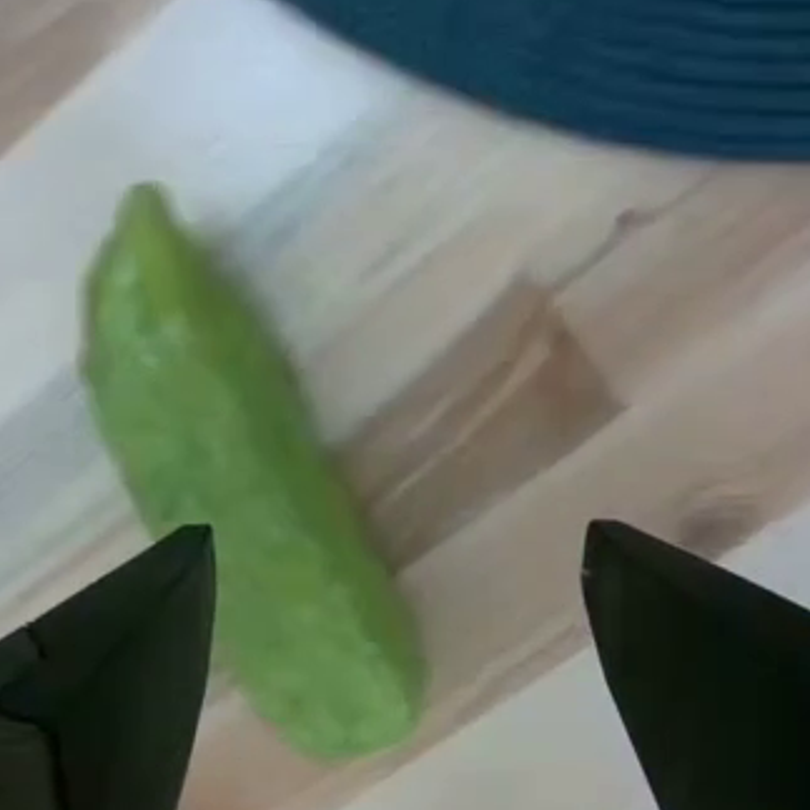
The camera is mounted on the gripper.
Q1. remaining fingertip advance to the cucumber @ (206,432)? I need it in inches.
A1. 1.8

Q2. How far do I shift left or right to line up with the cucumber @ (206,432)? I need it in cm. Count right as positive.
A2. -3.2

